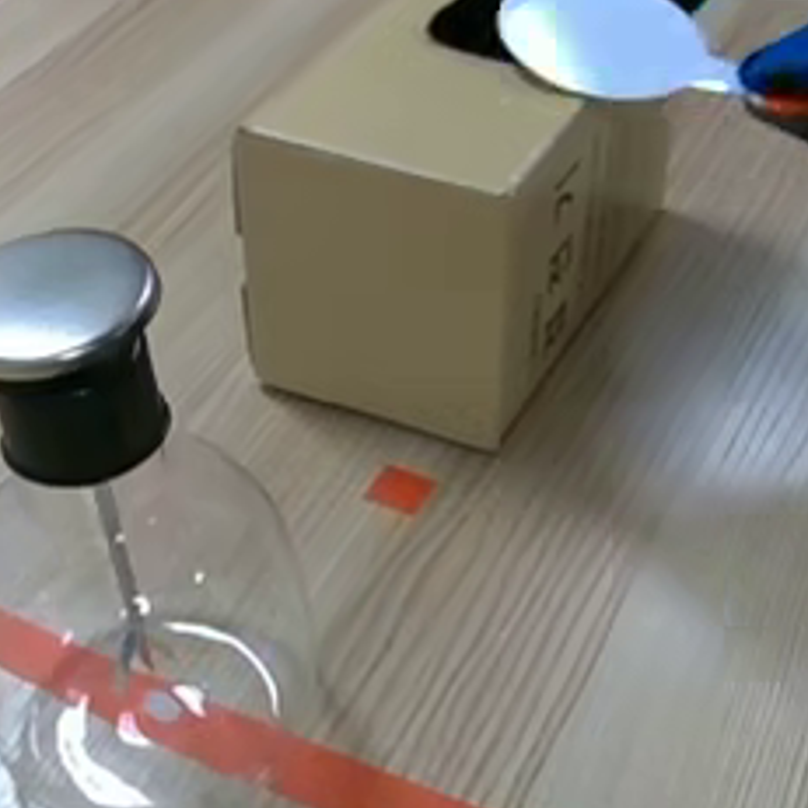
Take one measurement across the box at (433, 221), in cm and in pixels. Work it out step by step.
Physical size ≈ 14.6 cm
Endpoints: (266, 382), (564, 97)
Apparent size = √((564 - 266)² + (382 - 97)²) = 412 px
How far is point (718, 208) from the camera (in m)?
0.579
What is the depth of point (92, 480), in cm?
31.4
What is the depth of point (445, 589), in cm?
43.5
